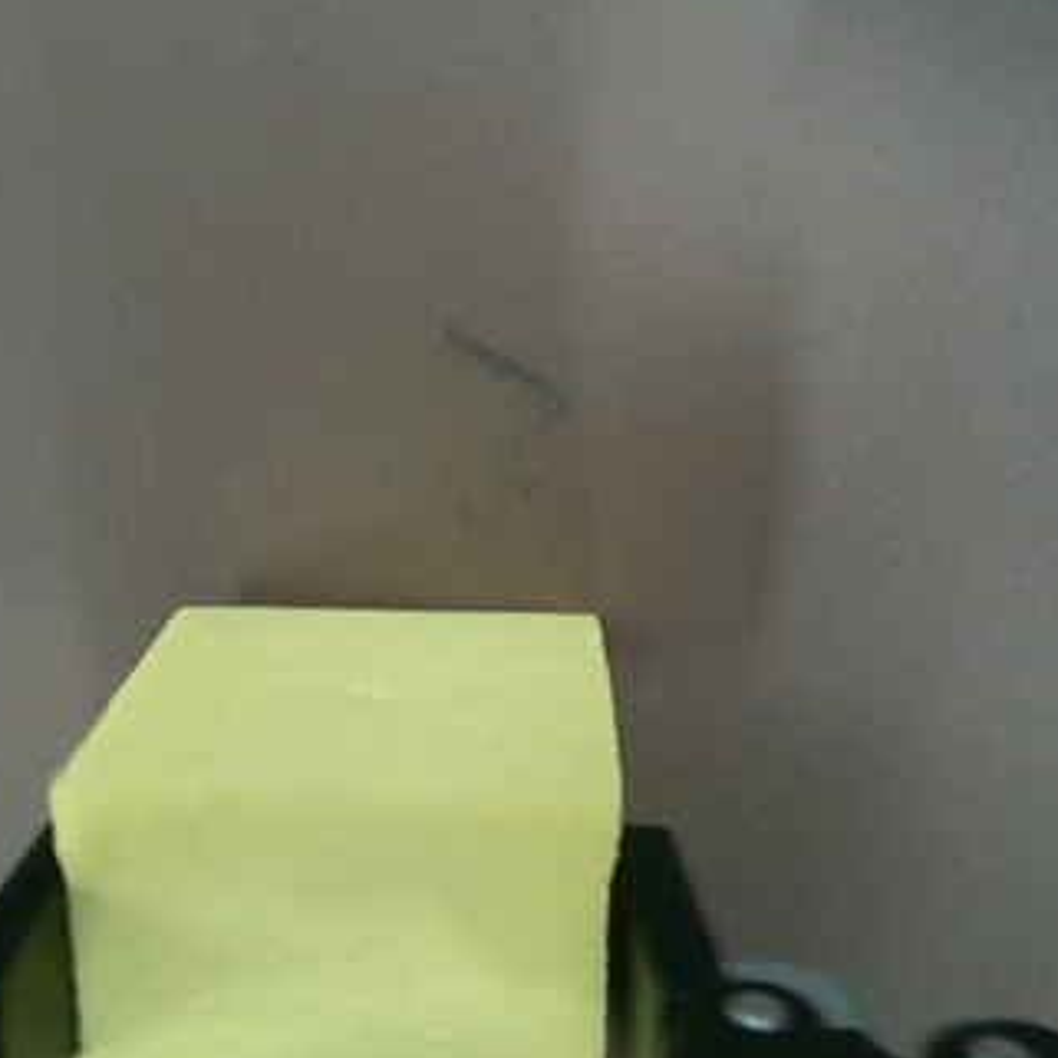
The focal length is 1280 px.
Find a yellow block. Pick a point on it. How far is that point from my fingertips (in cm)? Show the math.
Where the fingertips would meet: at (355, 932), depth ≈ 16.4 cm
Yellow block: at (334, 822), depth ≈ 13.1 cm
Forward = object depth - fingertip depth = 13.1 - 16.4 = -3.3 cm
Right of the fingertips ≈ 0.0 cm
Down from the fingertips ≈ -2.4 cm
Total distance = √(forward² + right² + down²) = √((-3.3)² + 0.0² + (-2.4)²) = 4.1 cm
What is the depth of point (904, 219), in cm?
16.9
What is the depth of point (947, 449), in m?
0.174
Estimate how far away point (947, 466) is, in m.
0.175
